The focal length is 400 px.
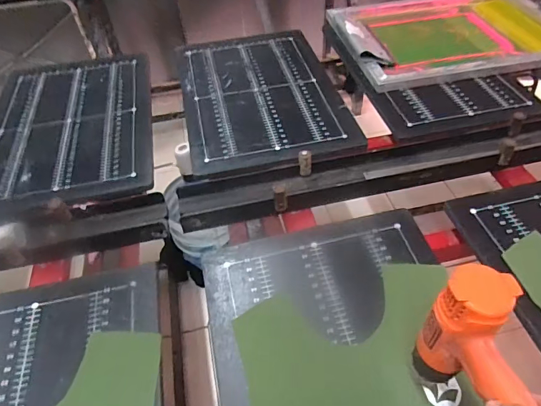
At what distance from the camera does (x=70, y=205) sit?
771 mm

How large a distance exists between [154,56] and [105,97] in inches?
45.72

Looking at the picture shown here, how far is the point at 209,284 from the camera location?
67.2 centimetres

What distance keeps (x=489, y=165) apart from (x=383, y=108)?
27.9 centimetres

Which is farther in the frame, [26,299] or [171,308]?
[171,308]

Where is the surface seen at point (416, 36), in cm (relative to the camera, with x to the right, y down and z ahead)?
(44.6, -50.8, 121.7)

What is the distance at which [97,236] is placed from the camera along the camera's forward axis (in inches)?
28.53

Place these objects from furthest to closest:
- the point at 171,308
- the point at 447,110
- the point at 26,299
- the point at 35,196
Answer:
the point at 171,308 > the point at 447,110 > the point at 35,196 > the point at 26,299

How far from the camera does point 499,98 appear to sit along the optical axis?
95.7 cm

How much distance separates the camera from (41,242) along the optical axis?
0.719m

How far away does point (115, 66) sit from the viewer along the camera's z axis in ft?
3.752

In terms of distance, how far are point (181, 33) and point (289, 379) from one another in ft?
6.561

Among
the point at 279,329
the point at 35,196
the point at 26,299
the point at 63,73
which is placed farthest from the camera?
the point at 63,73

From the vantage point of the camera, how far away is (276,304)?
648 mm

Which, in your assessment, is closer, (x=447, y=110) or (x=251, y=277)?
(x=251, y=277)

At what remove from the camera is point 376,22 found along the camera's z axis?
1.224 m

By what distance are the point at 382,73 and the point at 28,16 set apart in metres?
1.762

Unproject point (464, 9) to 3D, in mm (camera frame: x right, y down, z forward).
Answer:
(583, -579, 1187)

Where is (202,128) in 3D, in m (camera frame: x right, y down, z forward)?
(-0.156, -0.172, 0.931)

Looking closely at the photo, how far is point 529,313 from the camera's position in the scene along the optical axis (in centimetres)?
59.8

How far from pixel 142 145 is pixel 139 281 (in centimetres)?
36.2

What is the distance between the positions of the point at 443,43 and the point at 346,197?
2.334 feet
